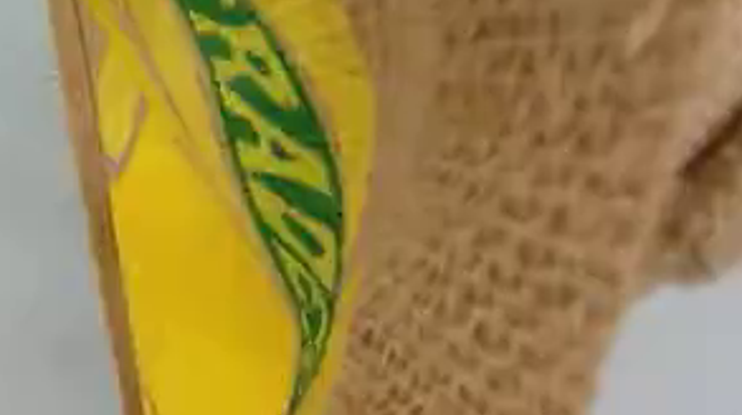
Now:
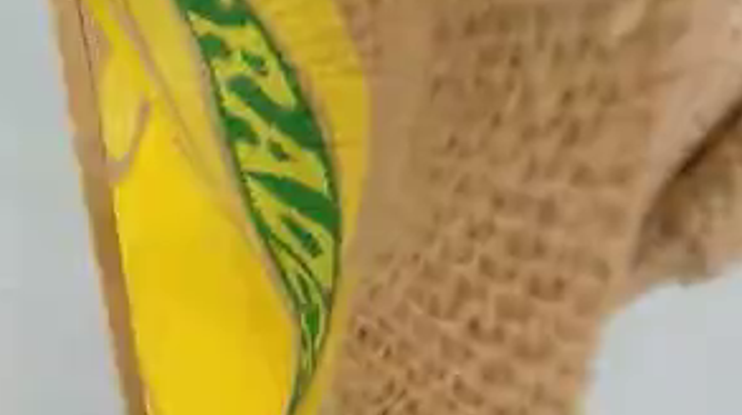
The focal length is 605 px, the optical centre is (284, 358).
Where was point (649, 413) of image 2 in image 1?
out of view
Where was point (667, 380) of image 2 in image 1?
out of view
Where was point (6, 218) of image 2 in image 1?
out of view
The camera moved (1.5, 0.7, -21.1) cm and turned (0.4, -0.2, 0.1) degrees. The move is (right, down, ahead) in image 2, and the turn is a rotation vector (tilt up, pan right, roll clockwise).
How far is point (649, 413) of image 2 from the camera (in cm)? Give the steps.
Match in image 1: out of view, so can't triangulate
Estimated depth ≈ 79.9 cm
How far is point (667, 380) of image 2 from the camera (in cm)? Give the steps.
Match in image 1: out of view, so can't triangulate
Estimated depth ≈ 78.5 cm
